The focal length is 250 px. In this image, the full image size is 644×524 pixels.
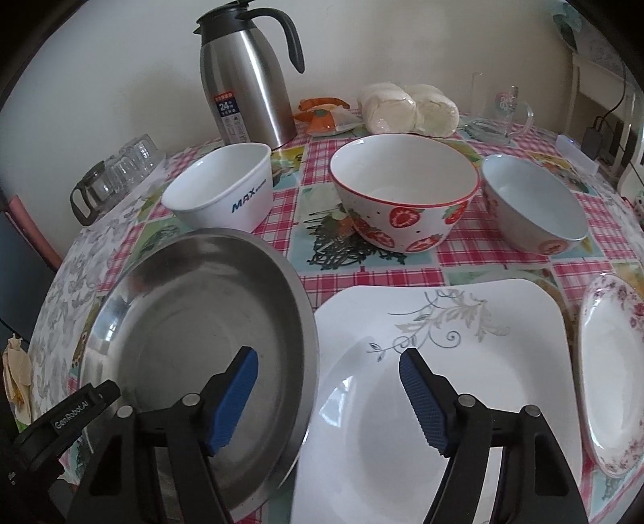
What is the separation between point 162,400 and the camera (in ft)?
0.48

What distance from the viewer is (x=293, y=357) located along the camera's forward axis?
14.2 centimetres

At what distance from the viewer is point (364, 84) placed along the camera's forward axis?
0.40 meters

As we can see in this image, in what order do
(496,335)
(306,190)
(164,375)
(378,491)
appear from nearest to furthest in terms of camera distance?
1. (378,491)
2. (496,335)
3. (164,375)
4. (306,190)

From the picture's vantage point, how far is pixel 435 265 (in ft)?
0.59

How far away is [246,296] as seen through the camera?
0.19 m

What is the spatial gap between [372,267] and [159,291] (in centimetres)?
20.0

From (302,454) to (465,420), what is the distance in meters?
0.08

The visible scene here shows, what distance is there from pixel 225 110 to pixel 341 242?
282 millimetres

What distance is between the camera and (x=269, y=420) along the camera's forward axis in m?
0.13

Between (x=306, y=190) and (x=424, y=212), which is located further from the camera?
(x=306, y=190)

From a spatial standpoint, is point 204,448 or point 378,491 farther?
point 378,491

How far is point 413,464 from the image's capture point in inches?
4.05

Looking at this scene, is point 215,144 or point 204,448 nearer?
point 204,448

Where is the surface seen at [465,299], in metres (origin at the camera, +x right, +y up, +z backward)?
(0.086, -0.009, -0.136)

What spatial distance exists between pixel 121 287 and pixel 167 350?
0.09m

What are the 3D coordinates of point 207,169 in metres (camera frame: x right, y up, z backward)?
(-0.136, 0.131, -0.239)

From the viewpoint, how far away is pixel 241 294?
191 mm

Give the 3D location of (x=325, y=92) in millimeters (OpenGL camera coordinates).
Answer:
(-2, 409, -415)

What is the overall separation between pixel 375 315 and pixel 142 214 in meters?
0.40

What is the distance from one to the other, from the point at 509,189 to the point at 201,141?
2.060 ft

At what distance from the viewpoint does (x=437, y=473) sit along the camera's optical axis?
96 millimetres

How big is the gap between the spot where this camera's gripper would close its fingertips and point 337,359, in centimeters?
0.7

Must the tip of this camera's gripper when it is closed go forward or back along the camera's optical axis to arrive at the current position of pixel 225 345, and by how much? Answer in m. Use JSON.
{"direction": "forward", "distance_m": 0.038}

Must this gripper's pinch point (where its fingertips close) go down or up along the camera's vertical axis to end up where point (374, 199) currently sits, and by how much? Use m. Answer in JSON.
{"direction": "up", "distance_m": 0.086}

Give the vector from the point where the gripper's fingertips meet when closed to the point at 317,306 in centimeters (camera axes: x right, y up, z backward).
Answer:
(-0.7, 2.0, -4.6)

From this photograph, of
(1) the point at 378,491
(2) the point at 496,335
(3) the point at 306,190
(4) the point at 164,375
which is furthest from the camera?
(3) the point at 306,190
